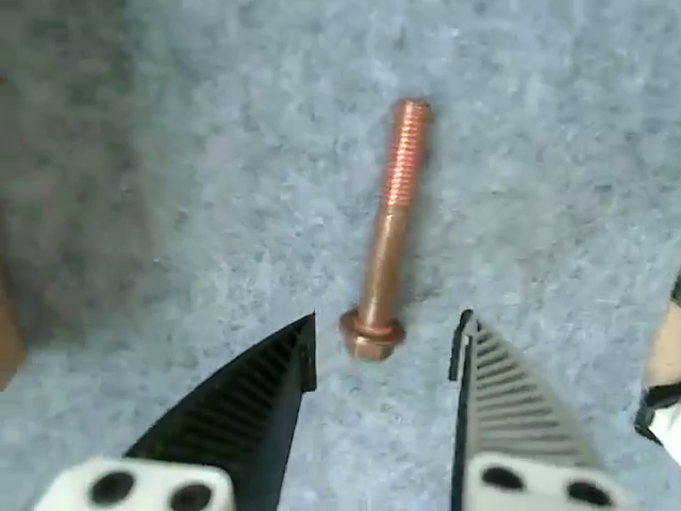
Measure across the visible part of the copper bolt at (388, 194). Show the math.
True size: about 7.2 cm
Edges: (368, 359), (401, 100)
Size in the image = sqrt((401 - 368)^2 + (359 - 100)^2) = 261 px
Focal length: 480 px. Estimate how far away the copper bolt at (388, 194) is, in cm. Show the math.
Distance = focal length * true size / size in the image = 480 * 7.2 / 261 = 13.2 cm
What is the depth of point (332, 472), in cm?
17.5
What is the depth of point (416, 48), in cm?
11.2
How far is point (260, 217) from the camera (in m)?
0.128
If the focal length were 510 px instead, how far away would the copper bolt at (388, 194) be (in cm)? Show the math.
Distance = focal length * true size / size in the image = 510 * 7.2 / 261 = 14.1 cm
